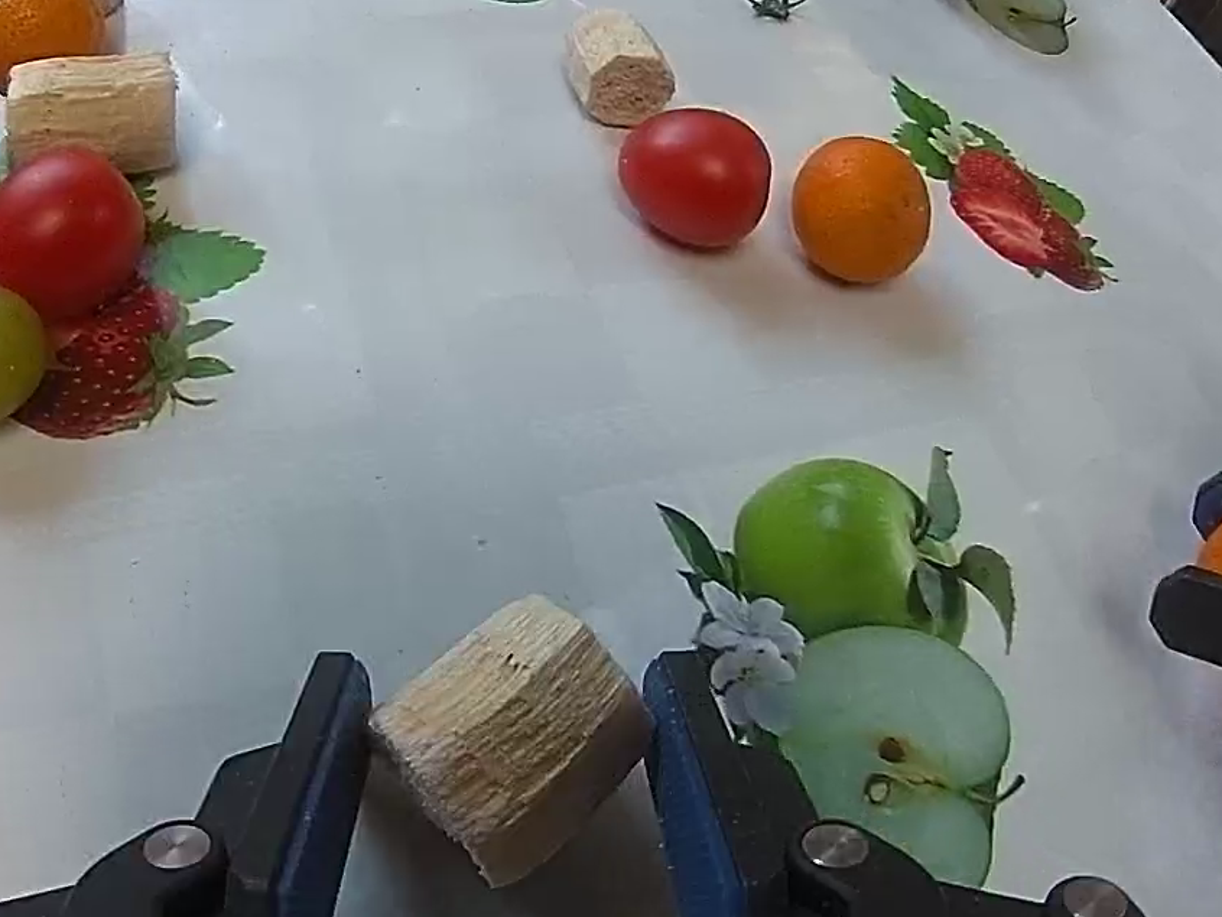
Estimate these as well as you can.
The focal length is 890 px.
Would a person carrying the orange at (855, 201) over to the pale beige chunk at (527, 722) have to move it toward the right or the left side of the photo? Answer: left
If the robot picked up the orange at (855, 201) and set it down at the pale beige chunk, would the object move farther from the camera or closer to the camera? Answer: closer
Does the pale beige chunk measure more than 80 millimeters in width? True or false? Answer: False
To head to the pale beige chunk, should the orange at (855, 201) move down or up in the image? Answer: down
